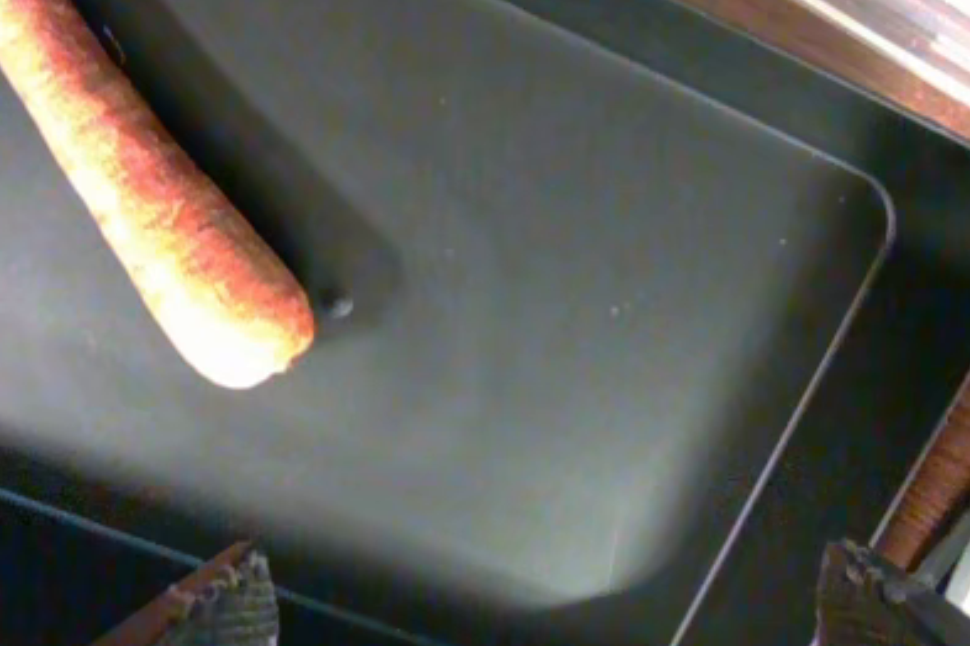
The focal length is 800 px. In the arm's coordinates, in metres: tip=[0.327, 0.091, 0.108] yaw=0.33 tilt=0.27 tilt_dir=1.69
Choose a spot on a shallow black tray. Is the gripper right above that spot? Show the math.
Shallow black tray: at (499, 348)
Spot straight below the gripper: (528, 344)
Gap right in the picture ≈ -0.008 m
Gap up in the picture ≈ -0.001 m
Picture right, in the arm's axes = (cos(yaw), sin(yaw)) = (cos(0.33), sin(0.33)) = (0.946, 0.324)
Picture up, in the arm's axes = (-sin(yaw), cos(yaw)) = (-0.324, 0.946)
Move = gap right · picture right + gap up · picture up = -0.008 · (0.946, 0.324) + (-0.001) · (-0.324, 0.946) = (-0.007, -0.004) m
New position = tip + move = (0.327, 0.091) + (-0.007, -0.004) = (0.320, 0.087) m
Length of the move = √((-0.007)² + (-0.004)²) = 0.008 m
Lined up (within 0.02 m)? 0.008 < 0.02, so yes
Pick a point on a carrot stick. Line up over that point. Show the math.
Carrot stick: at (119, 166)
Spot straight below the gripper: (528, 344)
Gap right in the picture ≈ -0.092 m
Gap up in the picture ≈ 0.046 m
Picture right, in the arm's axes = (cos(yaw), sin(yaw)) = (cos(0.33), sin(0.33)) = (0.946, 0.324)
Picture up, in the arm's axes = (-sin(yaw), cos(yaw)) = (-0.324, 0.946)
Move = gap right · picture right + gap up · picture up = -0.092 · (0.946, 0.324) + 0.046 · (-0.324, 0.946) = (-0.102, 0.014) m
New position = tip + move = (0.327, 0.091) + (-0.102, 0.014) = (0.225, 0.105) m
Length of the move = √((-0.102)² + 0.014²) = 0.103 m
Lined up before moving (within 0.02 m)? 0.103 ≥ 0.02, so no
